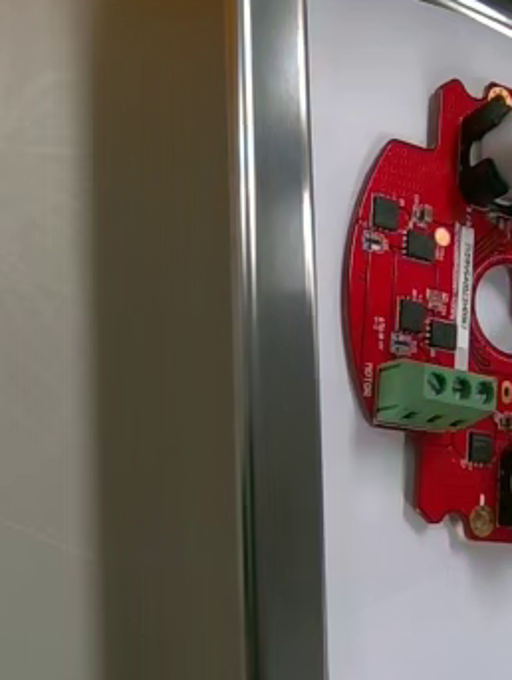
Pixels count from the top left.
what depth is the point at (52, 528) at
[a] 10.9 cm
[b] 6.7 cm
a

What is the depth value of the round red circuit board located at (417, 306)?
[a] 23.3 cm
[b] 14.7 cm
b

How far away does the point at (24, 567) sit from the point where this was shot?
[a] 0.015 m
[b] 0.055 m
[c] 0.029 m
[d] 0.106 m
d

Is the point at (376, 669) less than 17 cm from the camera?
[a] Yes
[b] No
a

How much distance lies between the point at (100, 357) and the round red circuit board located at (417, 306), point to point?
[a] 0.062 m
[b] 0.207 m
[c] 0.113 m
a

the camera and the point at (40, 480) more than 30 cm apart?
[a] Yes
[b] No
b

